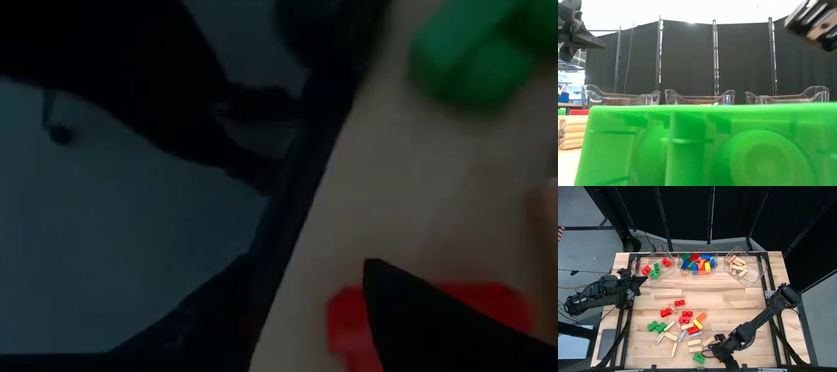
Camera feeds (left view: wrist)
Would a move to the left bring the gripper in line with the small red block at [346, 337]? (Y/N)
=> N.
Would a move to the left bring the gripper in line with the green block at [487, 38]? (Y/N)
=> N.
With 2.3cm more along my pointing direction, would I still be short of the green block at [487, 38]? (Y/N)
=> Y.
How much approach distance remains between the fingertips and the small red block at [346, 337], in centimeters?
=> 1.4
